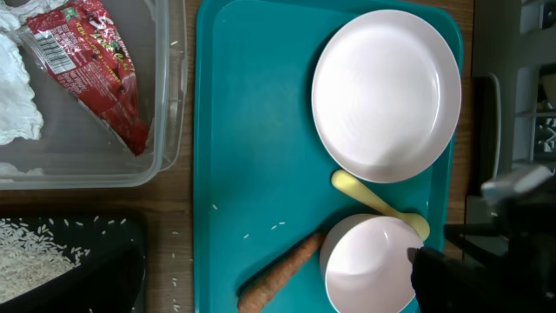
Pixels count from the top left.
Operator: Of the two upright gridlines in a rule-of-thirds overlay, which one, right or left, is closer to the red wrapper?
Robot: left
Operator: Turned upside down, would this picture show the red wrapper on the gripper's left?
Robot: no
